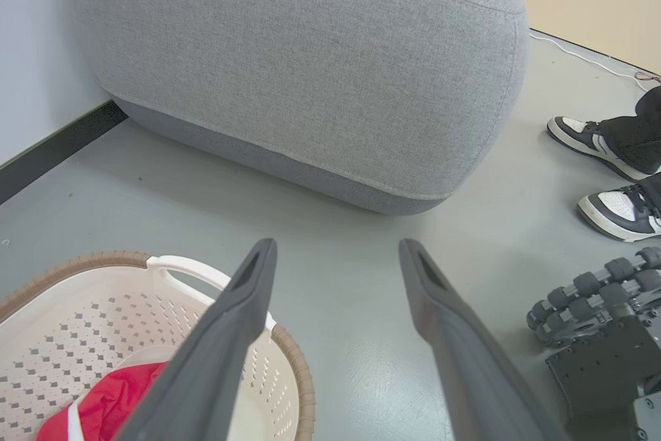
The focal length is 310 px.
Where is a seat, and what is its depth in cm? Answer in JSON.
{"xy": [319, 81], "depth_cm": 32.4}
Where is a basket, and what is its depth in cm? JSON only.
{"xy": [129, 261], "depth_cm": 23.2}
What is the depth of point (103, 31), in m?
0.369
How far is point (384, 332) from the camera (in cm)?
40.0
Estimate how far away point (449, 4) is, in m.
0.270
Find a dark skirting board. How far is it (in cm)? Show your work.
Location: (22, 169)
Opposite edges: (15, 156), (33, 181)
Size in pixels = √((33 - 15)² + (181 - 156)²) = 31 px
Physical size ≈ 4.2 cm
Depth = focal length · physical size / size in pixels = 310 · 4.2 / 31 = 42.0 cm
